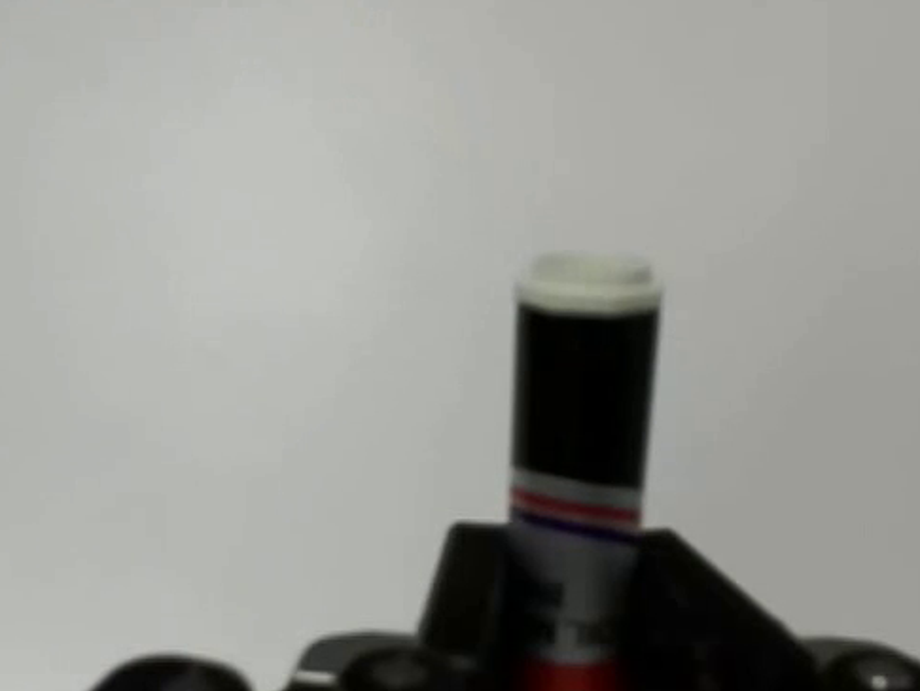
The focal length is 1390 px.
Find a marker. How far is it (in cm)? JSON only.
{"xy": [585, 298], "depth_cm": 15.0}
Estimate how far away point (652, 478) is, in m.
0.383
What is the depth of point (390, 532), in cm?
37.3
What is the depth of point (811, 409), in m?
0.394
